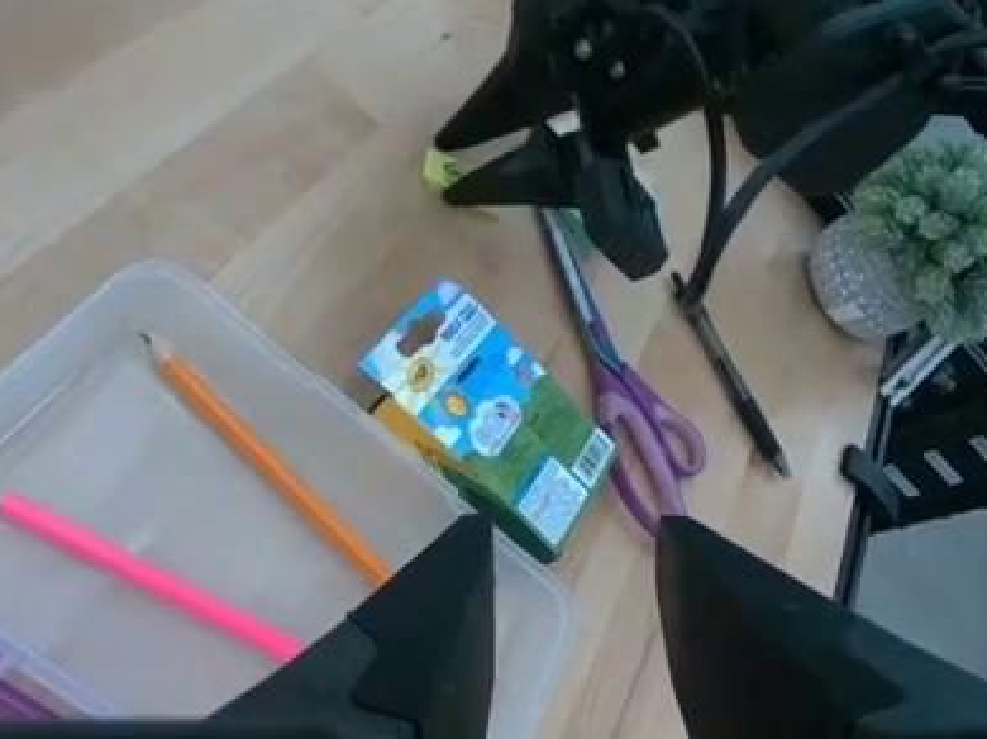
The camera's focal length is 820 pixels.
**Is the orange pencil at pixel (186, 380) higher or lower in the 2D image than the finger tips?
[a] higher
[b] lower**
a

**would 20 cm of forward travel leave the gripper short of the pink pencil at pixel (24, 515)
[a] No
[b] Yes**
a

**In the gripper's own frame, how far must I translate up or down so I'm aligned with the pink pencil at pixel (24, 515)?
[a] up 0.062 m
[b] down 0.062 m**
b

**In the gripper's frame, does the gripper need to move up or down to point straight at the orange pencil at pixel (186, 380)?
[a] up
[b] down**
b

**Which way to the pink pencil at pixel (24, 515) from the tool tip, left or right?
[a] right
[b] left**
b

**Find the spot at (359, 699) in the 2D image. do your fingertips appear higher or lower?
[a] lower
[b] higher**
b

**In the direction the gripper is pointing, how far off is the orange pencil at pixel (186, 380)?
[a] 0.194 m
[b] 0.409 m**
a

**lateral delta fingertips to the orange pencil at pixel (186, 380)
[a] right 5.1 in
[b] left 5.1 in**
b

